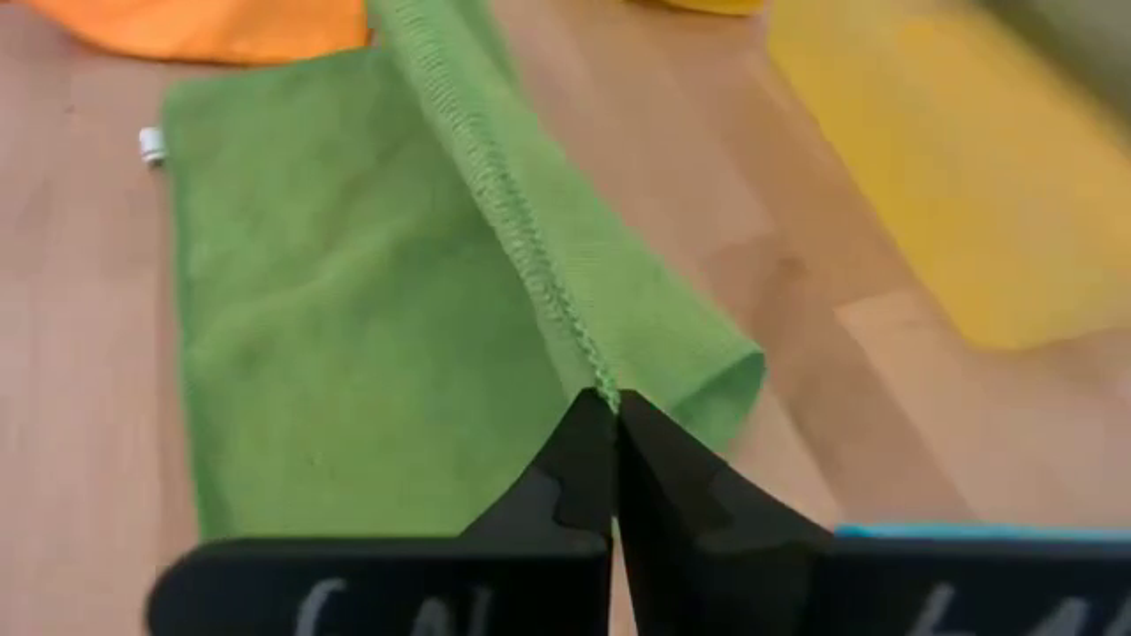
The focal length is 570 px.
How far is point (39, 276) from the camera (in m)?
0.251
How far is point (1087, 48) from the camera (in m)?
0.342
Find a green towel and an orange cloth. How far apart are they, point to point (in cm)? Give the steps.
Green towel: pixel (421, 285), depth ≈ 25.6 cm
Orange cloth: pixel (241, 32), depth ≈ 33.4 cm
Gap across the image ≈ 19.9 cm
Depth gap = 33.4 - 25.6 = 7.8 cm
Straight-line distance = sqrt(gap across the image^2 + depth gap^2) = sqrt(19.9^2 + 7.8^2) = 21.4 cm
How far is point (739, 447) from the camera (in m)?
0.223
